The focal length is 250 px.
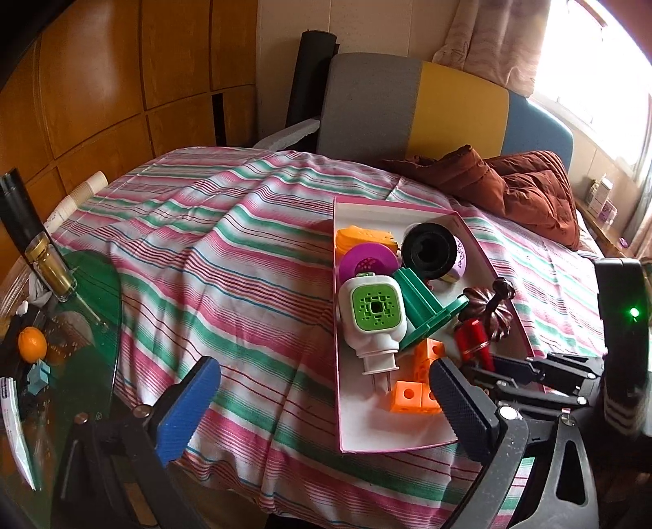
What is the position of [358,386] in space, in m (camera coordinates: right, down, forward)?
(0.027, 0.080, 0.184)

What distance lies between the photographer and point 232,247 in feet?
0.978

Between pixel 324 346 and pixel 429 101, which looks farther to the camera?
pixel 429 101

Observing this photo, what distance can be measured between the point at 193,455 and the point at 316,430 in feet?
0.326

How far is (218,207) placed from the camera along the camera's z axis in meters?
0.363

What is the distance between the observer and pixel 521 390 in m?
0.107

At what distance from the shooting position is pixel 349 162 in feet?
1.663

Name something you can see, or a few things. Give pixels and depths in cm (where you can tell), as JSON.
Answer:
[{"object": "striped sheet", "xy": [227, 261], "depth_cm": 28.0}, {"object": "orange", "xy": [32, 343]}, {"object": "headboard", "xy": [411, 109], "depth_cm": 75.0}]

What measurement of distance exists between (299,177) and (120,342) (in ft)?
1.261

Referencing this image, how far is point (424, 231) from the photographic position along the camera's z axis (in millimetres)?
226

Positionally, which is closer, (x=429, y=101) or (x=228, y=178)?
(x=228, y=178)

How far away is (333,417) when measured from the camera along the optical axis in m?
0.167

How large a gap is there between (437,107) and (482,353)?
0.960 metres

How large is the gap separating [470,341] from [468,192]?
356 millimetres

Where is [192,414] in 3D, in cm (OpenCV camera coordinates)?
(-5.2, 5.1, 7.9)

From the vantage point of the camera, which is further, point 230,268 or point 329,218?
point 329,218

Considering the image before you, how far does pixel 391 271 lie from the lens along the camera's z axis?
0.228 m

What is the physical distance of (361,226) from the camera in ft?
1.077
